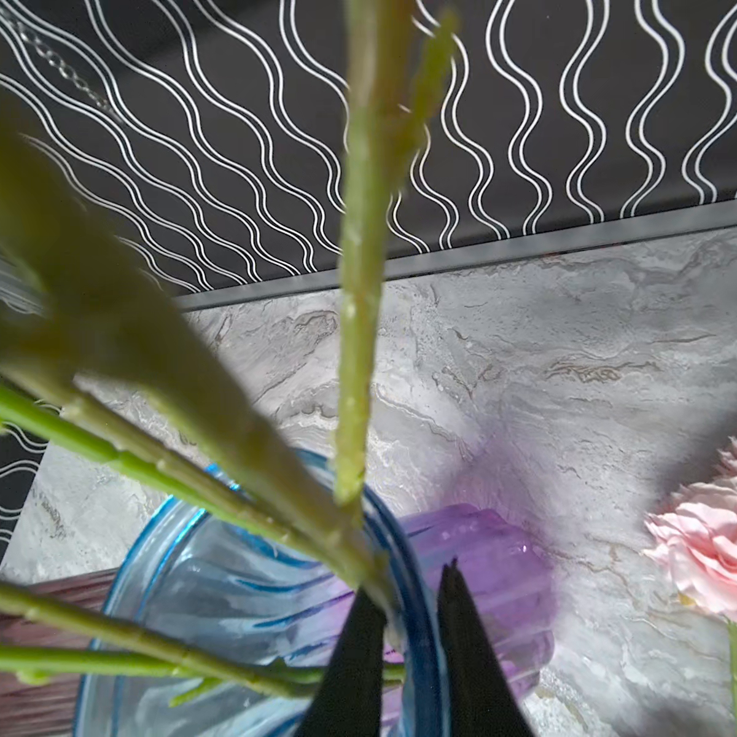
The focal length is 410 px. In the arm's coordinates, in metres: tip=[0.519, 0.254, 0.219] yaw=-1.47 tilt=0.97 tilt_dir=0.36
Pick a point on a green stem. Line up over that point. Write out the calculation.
Green stem: at (361, 548)
Going straight down, the gripper lands at: (419, 596)
Gap right in the image ≈ -0.009 m
Gap up in the image ≈ 0.009 m
Image right, in the arm's axes = (cos(yaw), sin(yaw)) = (cos(-1.47), sin(-1.47)) = (0.101, -0.995)
Image up, in the arm's axes = (-sin(yaw), cos(yaw)) = (0.995, 0.101)
Move = gap right × image right + gap up × image up = -0.009 × (0.101, -0.995) + 0.009 × (0.995, 0.101) = (0.008, 0.010) m
Goal = tip + move = (0.519, 0.254) + (0.008, 0.010) = (0.527, 0.264) m
Distance to move = √(0.008² + 0.010²) = 0.013 m
Already lined up (within 0.02 m)? 0.013 < 0.02, so yes
